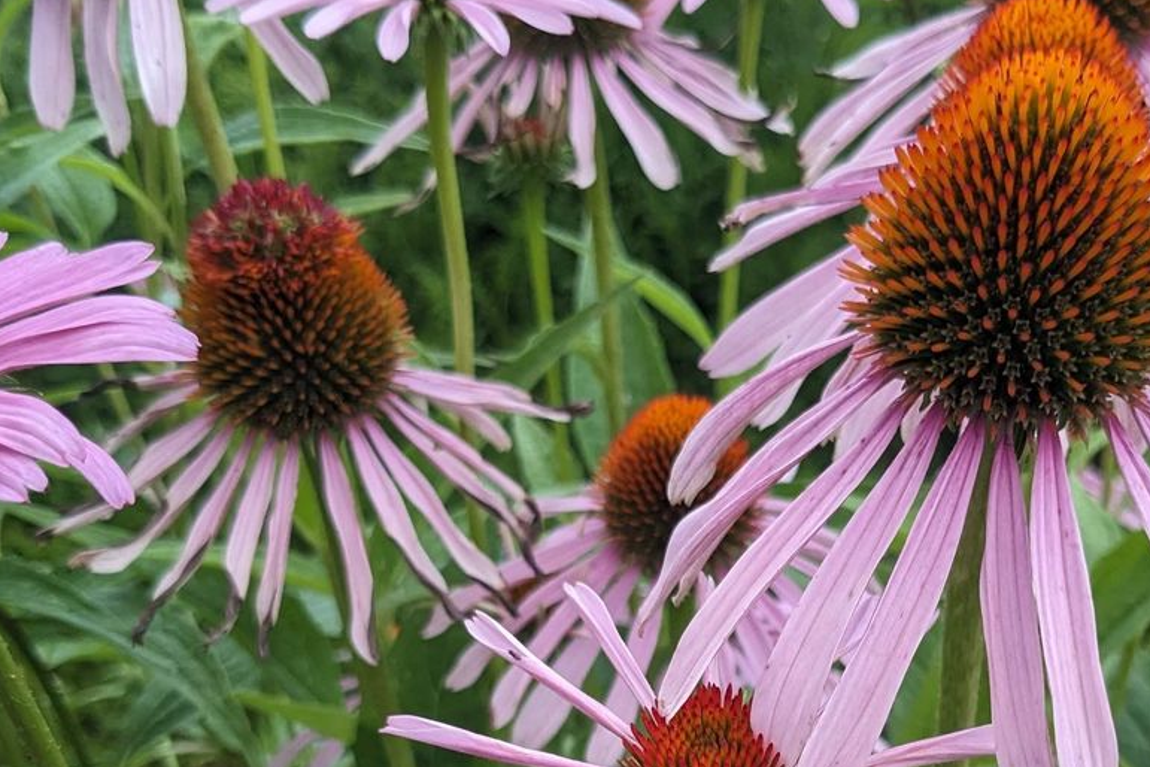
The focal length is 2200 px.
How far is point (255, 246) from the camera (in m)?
0.34
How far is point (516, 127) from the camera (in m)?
0.44
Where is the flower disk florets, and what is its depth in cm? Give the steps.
Position in the image: (1026, 251)
Opposite edges: (983, 420), (1080, 58)
Size in pixels = sqrt((1080 - 983)^2 + (420 - 58)^2) = 375 px
Physical size: about 4.6 cm
Distance from the camera = focal length * physical size / size in pixels = 2200 * 4.6 / 375 = 27.0 cm
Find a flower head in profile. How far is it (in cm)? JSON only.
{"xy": [1009, 378], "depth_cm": 26.8}
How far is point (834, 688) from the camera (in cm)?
25.6
